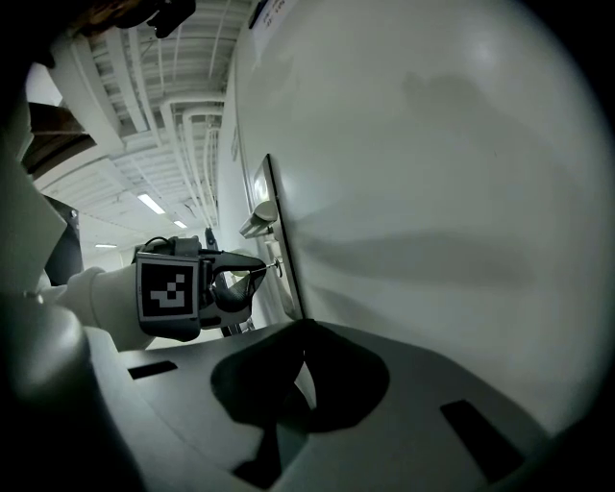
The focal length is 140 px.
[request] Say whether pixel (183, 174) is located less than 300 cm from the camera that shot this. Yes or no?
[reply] Yes
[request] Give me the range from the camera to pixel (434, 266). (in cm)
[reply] Approx. 7.7 cm
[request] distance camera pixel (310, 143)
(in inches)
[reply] Approx. 5.5 in
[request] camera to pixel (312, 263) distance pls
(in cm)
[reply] Approx. 19.6 cm
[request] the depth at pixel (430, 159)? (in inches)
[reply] Approx. 2.5 in
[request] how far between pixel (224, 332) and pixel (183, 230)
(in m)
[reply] Approx. 5.364 m
